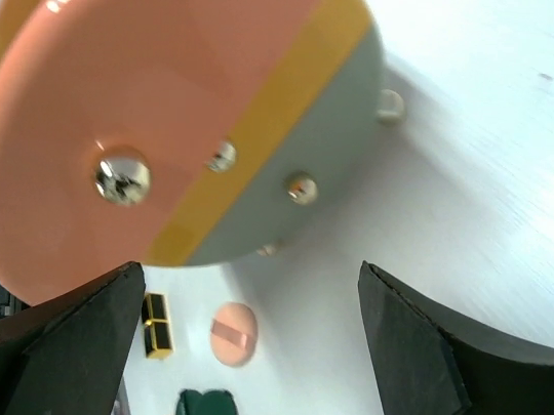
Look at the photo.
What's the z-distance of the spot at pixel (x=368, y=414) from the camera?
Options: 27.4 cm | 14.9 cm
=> 27.4 cm
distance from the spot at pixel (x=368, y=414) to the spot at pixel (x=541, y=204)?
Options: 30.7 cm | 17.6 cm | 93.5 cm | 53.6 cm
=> 17.6 cm
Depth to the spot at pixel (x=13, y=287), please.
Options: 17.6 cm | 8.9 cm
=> 17.6 cm
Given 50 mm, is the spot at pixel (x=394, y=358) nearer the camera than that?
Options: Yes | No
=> No
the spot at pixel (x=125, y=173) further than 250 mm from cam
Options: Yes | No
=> No
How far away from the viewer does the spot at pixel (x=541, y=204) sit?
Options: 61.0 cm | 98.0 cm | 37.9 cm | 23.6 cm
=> 23.6 cm
